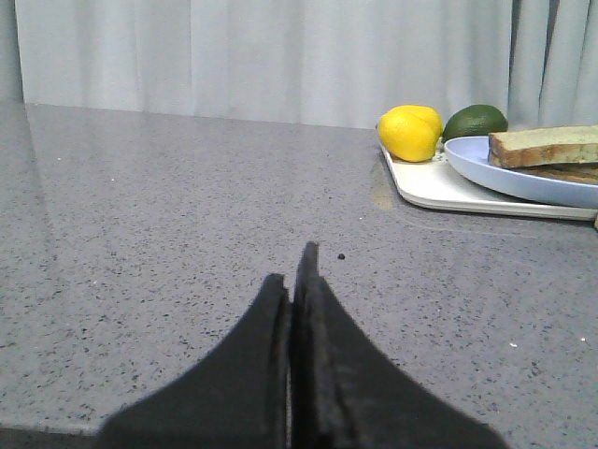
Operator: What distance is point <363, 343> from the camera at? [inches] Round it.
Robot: 3
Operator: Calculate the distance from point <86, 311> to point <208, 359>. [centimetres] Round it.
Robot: 22
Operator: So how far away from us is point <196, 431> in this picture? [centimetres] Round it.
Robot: 5
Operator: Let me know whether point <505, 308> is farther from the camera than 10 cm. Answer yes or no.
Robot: Yes
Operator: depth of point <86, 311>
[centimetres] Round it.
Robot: 27
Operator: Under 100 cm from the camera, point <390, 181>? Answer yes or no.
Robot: Yes
